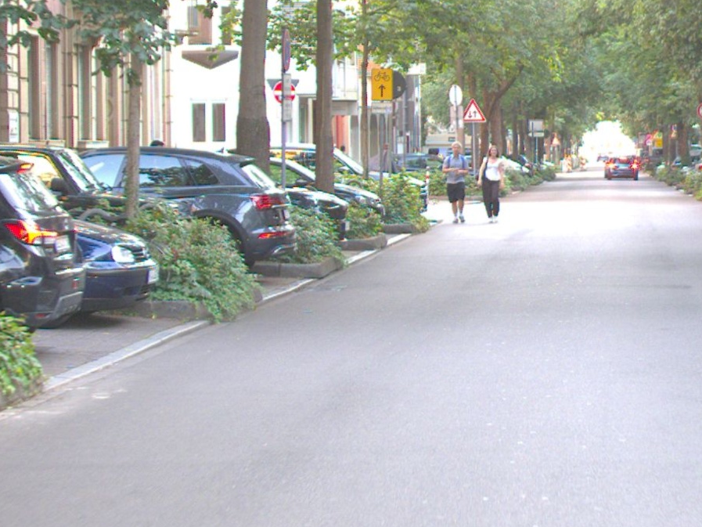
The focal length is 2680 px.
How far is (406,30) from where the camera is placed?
172 ft

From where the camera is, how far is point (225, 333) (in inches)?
966

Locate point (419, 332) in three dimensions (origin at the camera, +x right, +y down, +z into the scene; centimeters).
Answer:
(61, 61, 2408)

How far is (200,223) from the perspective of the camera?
28.6m

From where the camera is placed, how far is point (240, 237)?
27343mm

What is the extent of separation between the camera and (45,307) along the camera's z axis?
798 inches

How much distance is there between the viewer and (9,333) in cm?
1763

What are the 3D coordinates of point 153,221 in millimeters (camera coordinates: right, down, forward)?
(-1935, -413, 26416)

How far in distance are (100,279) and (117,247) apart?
2.99 metres

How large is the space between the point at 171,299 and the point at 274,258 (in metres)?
7.22

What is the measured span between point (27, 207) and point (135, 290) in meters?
3.56

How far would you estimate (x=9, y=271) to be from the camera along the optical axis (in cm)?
2053

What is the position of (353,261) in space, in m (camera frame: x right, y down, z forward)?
(0.03, -0.04, 36.95)

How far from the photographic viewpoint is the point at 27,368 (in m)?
17.5

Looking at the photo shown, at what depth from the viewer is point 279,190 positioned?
32.9 m
